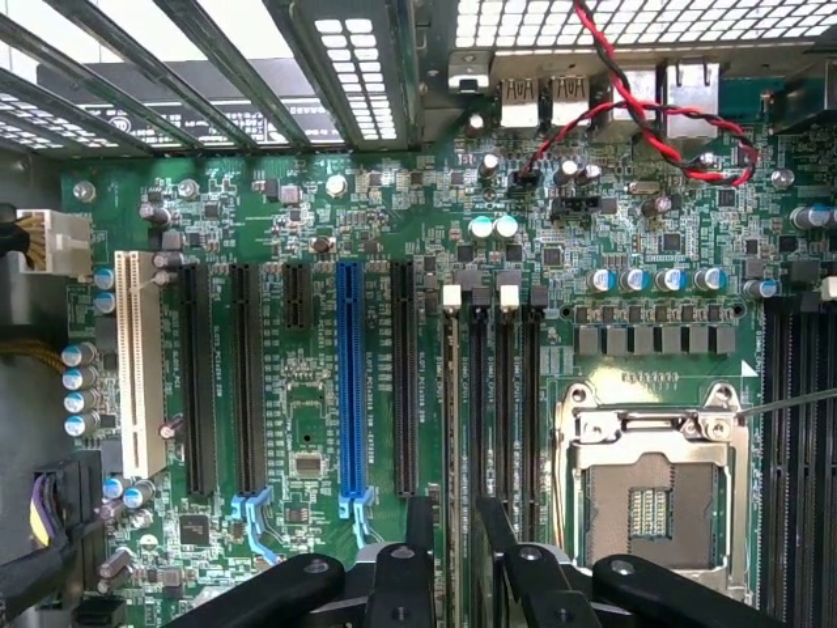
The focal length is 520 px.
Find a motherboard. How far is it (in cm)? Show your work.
Pixel: (323, 339)
Edge pixels: (68, 392), (768, 370)
Size in the image = √((768 - 68)² + (392 - 370)²) = 700 px
Real size ≈ 27.4 cm
Distance = focal length · real size / size in the image = 520 · 27.4 / 700 = 20.4 cm
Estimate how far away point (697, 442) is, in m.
0.197
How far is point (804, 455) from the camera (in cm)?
19.8
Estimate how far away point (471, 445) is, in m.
0.202
